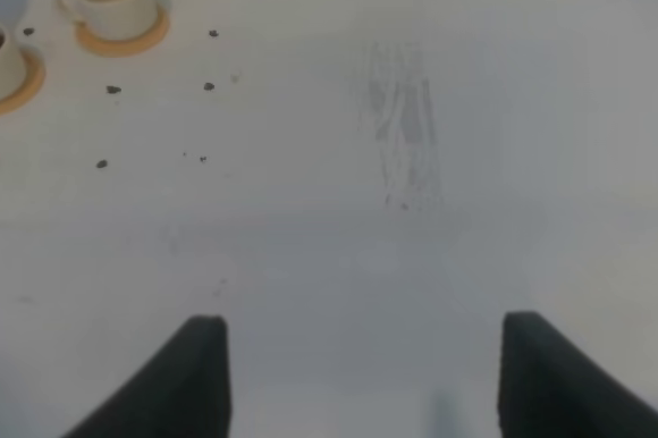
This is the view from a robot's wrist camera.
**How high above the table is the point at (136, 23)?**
around 2.1 cm

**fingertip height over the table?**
around 24.2 cm

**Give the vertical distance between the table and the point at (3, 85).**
around 2.1 cm

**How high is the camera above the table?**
around 35.4 cm

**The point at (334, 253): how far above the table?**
around 0.0 cm

